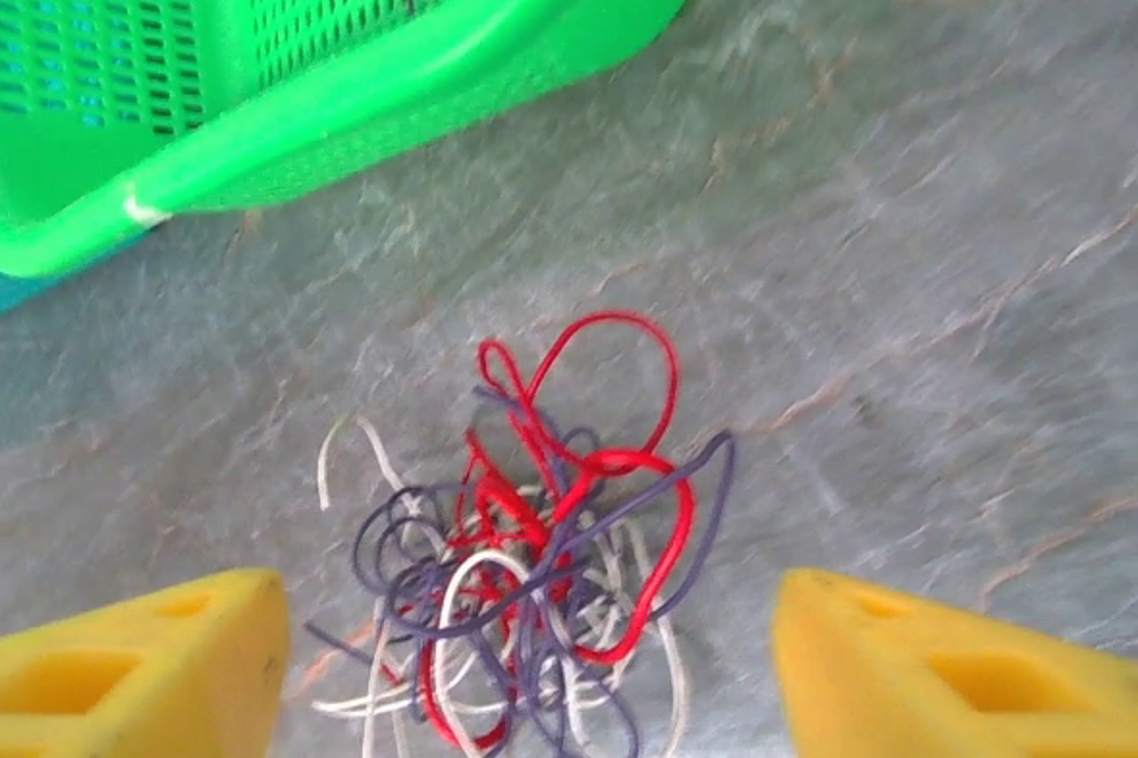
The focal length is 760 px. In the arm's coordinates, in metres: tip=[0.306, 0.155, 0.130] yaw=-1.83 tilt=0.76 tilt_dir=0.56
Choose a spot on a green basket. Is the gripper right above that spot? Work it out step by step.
Green basket: pixel (170, 37)
Spot straight below the gripper: (792, 473)
Offset right in the picture ≈ -0.222 m
Offset up in the picture ≈ 0.152 m
Picture right, in the arm's axes = (cos(yaw), sin(yaw)) = (cos(-1.83), sin(-1.83)) = (-0.256, -0.967)
Picture up, in the arm's axes = (-sin(yaw), cos(yaw)) = (0.967, -0.256)
Move = offset right × picture right + offset up × picture up = -0.222 × (-0.256, -0.967) + 0.152 × (0.967, -0.256) = (0.204, 0.176) m
Goal = tip + move = (0.306, 0.155) + (0.204, 0.176) = (0.510, 0.331) m
Length of the move = √(0.204² + 0.176²) = 0.269 m
Lined up (within 0.02 m)? 0.269 ≥ 0.02, so no
